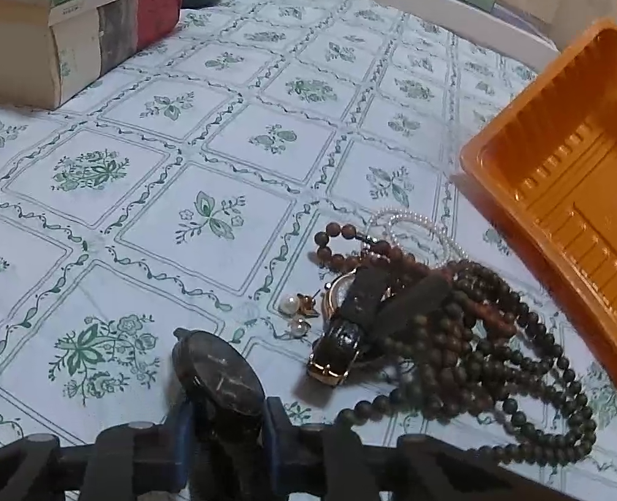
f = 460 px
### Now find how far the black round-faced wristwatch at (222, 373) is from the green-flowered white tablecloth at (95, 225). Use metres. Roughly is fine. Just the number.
0.12

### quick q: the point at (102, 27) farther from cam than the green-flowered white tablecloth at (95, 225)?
Yes

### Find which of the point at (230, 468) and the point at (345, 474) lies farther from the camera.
point at (230, 468)

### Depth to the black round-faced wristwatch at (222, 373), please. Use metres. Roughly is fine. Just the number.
0.14

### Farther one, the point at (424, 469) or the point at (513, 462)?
point at (513, 462)

